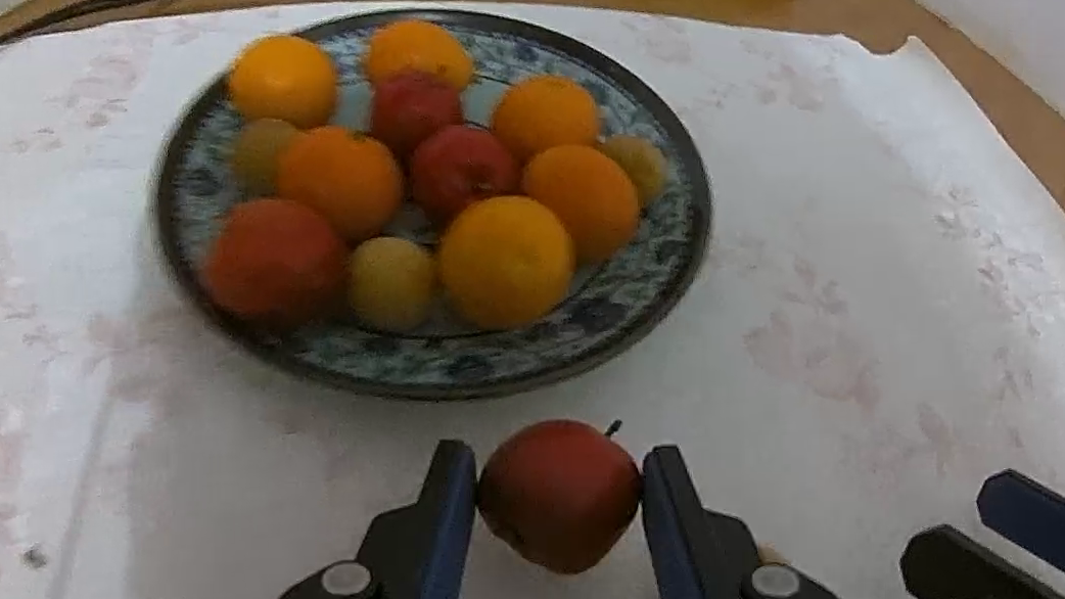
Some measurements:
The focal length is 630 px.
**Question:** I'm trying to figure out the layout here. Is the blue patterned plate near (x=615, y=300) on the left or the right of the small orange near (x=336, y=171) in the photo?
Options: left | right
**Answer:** right

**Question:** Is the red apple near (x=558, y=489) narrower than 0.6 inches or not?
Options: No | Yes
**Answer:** No

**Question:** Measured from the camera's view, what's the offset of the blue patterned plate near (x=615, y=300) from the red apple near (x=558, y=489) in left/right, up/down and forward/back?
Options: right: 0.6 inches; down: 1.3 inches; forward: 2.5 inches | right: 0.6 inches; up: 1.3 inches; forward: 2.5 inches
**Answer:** right: 0.6 inches; up: 1.3 inches; forward: 2.5 inches

